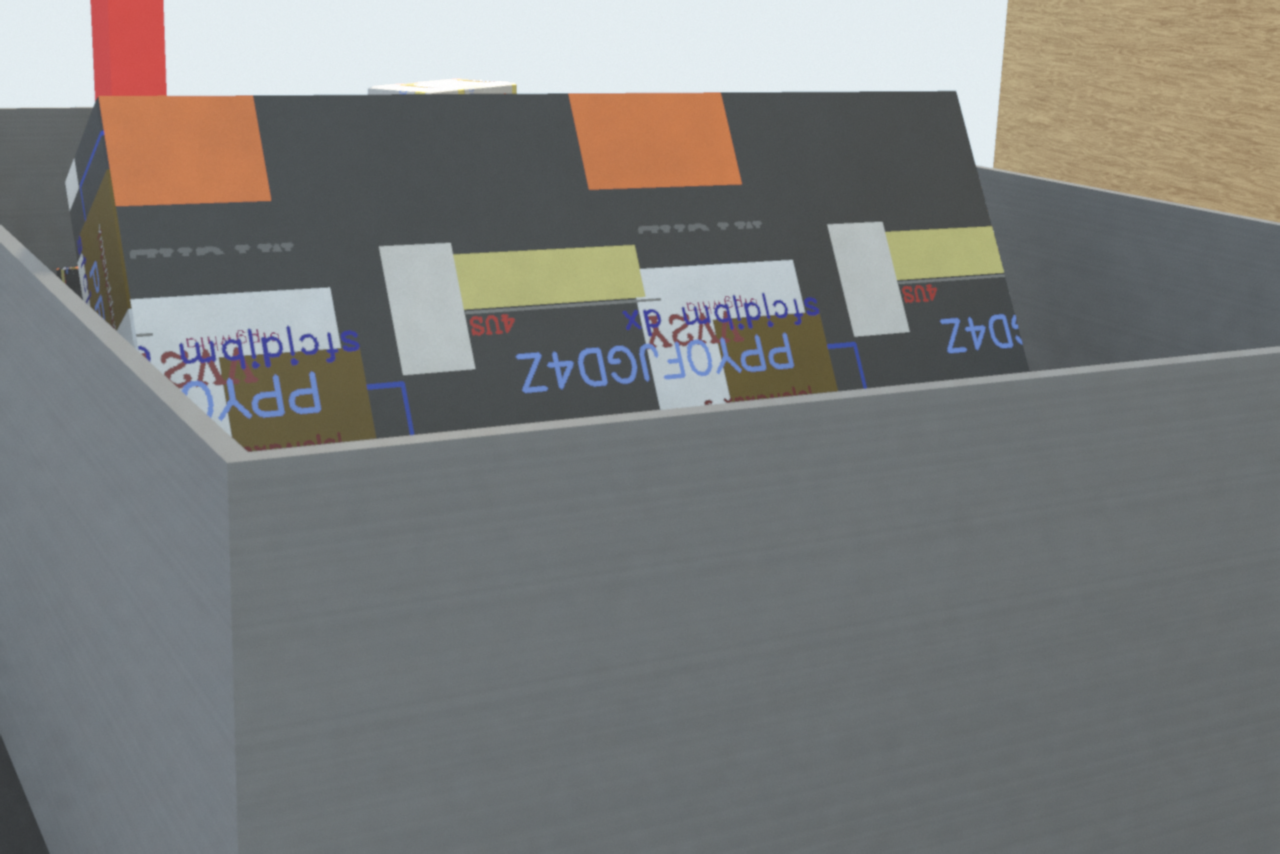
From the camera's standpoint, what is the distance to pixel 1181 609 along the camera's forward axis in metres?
0.394

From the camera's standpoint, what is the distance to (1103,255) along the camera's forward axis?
0.660 meters

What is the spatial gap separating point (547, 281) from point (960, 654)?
0.714 ft

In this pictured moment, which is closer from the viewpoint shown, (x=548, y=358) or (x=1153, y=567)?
(x=1153, y=567)

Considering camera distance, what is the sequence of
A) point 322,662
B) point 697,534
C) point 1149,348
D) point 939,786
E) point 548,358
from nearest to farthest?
point 322,662 → point 697,534 → point 939,786 → point 548,358 → point 1149,348

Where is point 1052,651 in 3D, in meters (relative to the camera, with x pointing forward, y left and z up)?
(0.378, -0.089, -0.049)

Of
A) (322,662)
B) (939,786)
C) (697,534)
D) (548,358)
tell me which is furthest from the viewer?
(548,358)

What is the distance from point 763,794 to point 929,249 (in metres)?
0.300

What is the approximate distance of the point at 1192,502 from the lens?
38.7cm

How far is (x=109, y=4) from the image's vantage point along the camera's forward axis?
10.578 ft

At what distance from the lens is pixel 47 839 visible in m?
0.494

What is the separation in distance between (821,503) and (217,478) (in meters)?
0.117

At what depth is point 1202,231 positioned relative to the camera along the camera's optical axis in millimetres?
615

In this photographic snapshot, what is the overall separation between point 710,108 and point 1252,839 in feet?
0.944

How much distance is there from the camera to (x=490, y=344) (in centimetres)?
52.4

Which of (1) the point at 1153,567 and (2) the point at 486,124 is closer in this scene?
(1) the point at 1153,567

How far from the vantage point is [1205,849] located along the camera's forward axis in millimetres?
420

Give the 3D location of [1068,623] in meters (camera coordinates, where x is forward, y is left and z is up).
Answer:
(0.378, -0.093, -0.043)

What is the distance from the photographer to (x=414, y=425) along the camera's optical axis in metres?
0.506

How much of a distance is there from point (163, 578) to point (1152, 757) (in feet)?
0.739

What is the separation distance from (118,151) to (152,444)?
19.1 cm

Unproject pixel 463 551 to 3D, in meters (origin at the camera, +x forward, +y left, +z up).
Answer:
(0.303, 0.031, -0.022)
